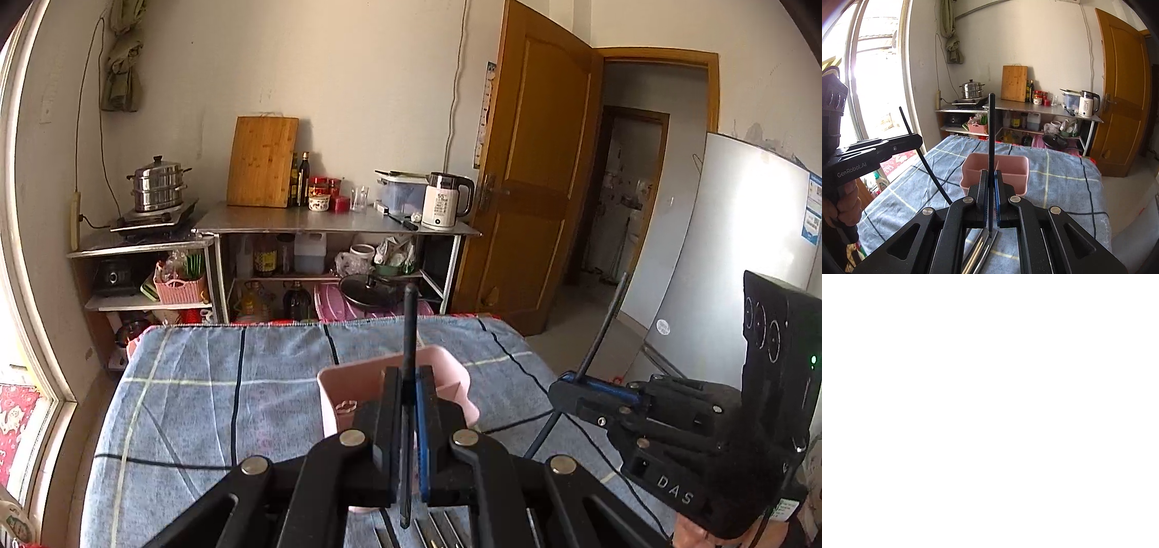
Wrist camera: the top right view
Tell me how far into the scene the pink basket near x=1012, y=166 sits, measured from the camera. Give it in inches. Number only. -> 12.4
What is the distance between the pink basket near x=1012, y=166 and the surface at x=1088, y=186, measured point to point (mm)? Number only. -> 302
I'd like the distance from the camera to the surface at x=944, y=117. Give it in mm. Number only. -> 1595
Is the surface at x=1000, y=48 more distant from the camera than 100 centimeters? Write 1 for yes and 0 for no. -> 1
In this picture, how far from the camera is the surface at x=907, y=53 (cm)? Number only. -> 90.1
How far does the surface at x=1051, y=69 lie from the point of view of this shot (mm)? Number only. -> 1198
